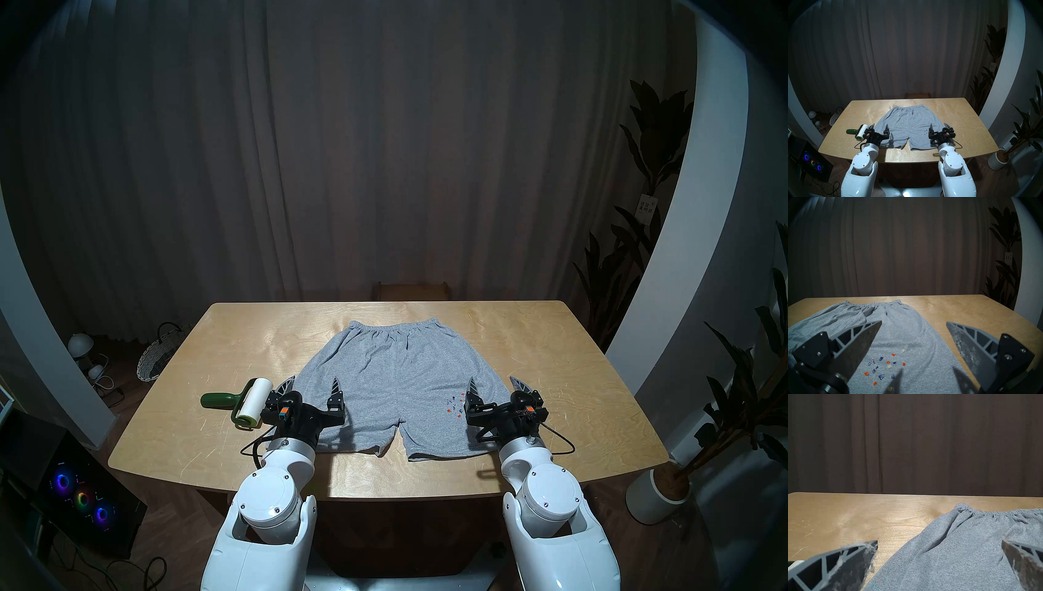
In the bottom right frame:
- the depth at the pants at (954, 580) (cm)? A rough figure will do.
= 21
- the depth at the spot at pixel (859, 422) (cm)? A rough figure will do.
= 108
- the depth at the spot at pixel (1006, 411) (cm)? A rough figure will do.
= 99
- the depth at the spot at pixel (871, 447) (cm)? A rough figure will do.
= 112
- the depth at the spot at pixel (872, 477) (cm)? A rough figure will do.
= 117
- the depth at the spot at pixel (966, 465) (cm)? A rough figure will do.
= 112
